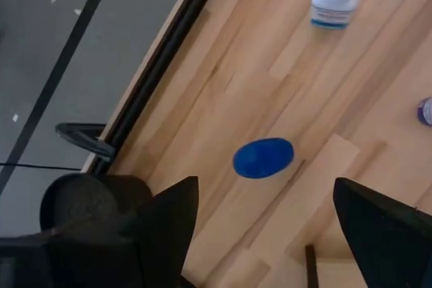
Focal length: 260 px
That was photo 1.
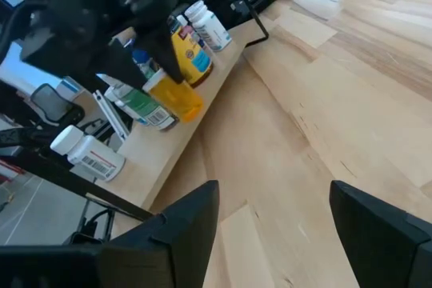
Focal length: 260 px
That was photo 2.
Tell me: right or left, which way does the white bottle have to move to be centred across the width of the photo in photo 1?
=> left
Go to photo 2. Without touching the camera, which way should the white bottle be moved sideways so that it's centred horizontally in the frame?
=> right
